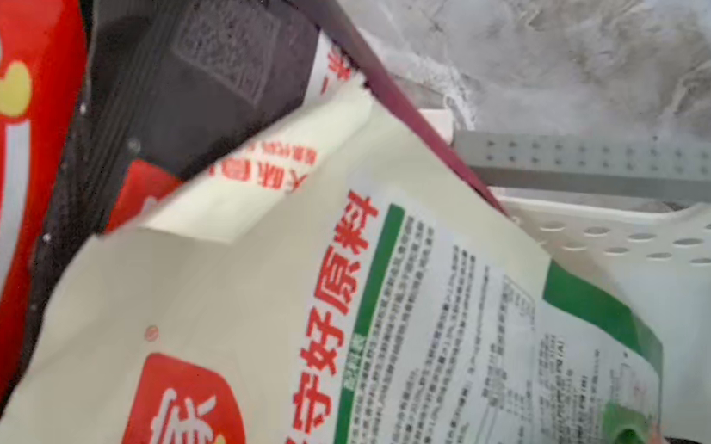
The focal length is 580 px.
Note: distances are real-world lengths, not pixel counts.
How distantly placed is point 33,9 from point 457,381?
11.2 centimetres

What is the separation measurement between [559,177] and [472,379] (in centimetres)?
7.7

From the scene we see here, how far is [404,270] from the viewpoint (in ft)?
0.445

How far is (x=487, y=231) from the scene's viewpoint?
0.530 ft

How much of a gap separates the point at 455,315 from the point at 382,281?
2.4 centimetres

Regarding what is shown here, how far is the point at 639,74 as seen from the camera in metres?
0.304

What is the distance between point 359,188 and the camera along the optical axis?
12.9 cm

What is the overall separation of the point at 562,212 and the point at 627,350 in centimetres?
4.9

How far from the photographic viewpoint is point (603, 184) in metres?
0.201

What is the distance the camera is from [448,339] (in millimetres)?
142

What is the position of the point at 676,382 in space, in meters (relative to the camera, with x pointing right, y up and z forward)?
(0.121, -0.062, 0.266)

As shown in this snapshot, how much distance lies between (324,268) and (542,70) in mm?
211

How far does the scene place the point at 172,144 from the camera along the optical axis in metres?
0.096

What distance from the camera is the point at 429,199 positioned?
0.480 feet

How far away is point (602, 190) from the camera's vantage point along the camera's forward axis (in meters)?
0.206

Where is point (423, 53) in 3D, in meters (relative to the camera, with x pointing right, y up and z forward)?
(0.026, 0.070, 0.296)

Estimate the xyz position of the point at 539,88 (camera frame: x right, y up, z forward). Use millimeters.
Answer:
(75, 52, 297)
